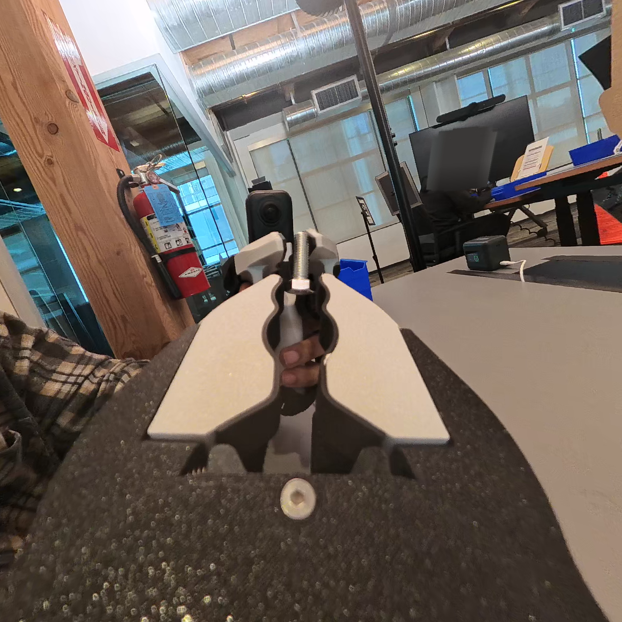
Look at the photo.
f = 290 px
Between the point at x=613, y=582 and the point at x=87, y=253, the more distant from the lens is the point at x=87, y=253.
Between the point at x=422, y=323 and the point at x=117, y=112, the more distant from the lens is the point at x=117, y=112.
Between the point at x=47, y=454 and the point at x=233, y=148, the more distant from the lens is the point at x=233, y=148.
